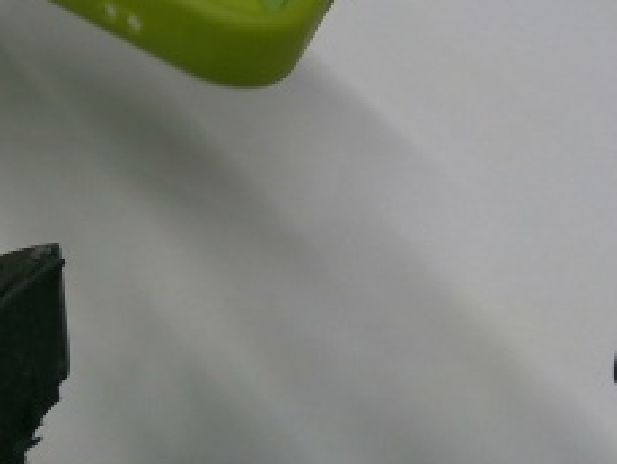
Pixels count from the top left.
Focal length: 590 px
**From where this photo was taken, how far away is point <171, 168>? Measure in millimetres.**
179 millimetres

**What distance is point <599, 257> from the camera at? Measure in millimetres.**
201 millimetres

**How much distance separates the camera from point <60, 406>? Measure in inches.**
5 inches

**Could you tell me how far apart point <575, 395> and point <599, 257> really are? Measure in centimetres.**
5 centimetres

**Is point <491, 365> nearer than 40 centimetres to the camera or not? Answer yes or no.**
yes

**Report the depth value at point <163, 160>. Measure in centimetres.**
18 centimetres

